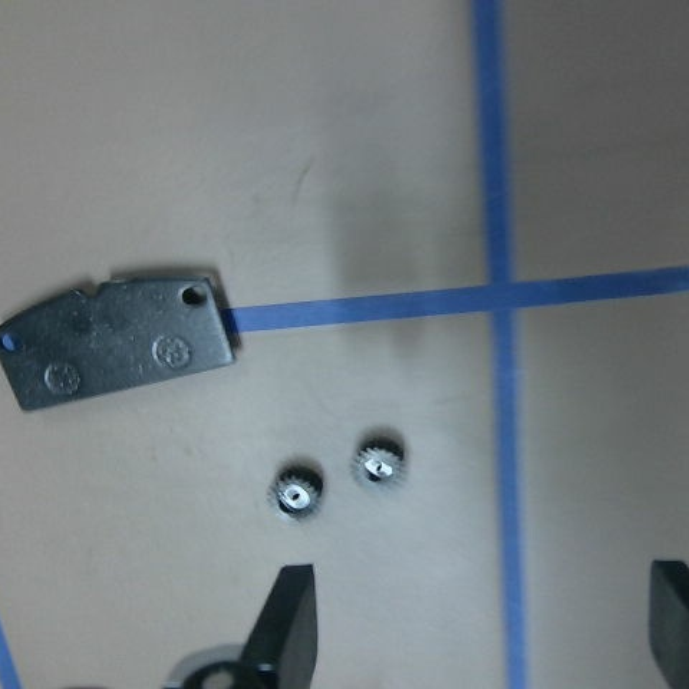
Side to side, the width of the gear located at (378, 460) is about 21mm.
